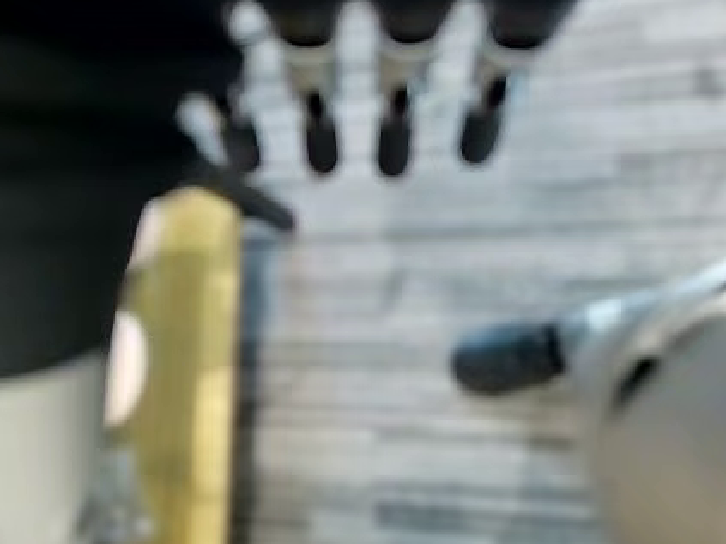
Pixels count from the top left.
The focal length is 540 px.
<question>Distance of the point at 606,186 from the lens? Roughly is fine. Use a full sentence.</question>
<answer>The estimated depth of the point at 606,186 from the camera is 58 cm.</answer>
<question>Distance of the point at 551,323 from the lens? Roughly is fine. Use a full sentence.</question>
<answer>The estimated depth of the point at 551,323 from the camera is 54 cm.</answer>
<question>Distance of the point at 495,378 from the lens? Roughly is fine. Use a full sentence.</question>
<answer>The estimated depth of the point at 495,378 from the camera is 56 cm.</answer>
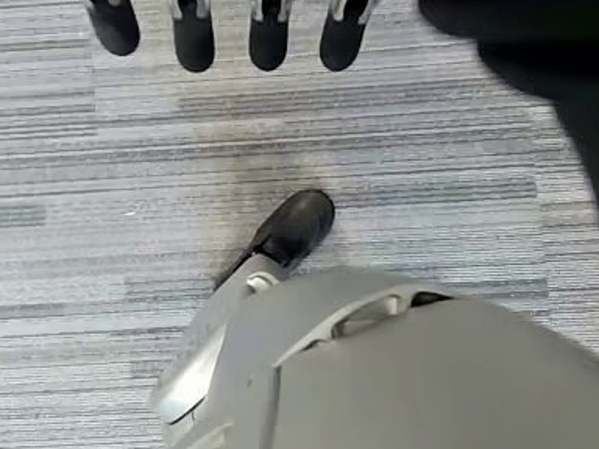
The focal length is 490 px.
<question>Distance of the point at 181,139 from the lens? Roughly is fine. Use a full sentence.</question>
<answer>The estimated depth of the point at 181,139 from the camera is 60 cm.</answer>
<question>Distance of the point at 434,2 from the lens? Roughly is fine. Use a full sentence.</question>
<answer>The estimated depth of the point at 434,2 from the camera is 8 cm.</answer>
<question>Distance of the point at 392,28 from the lens? Roughly is fine. Use a full sentence.</question>
<answer>The estimated depth of the point at 392,28 from the camera is 61 cm.</answer>
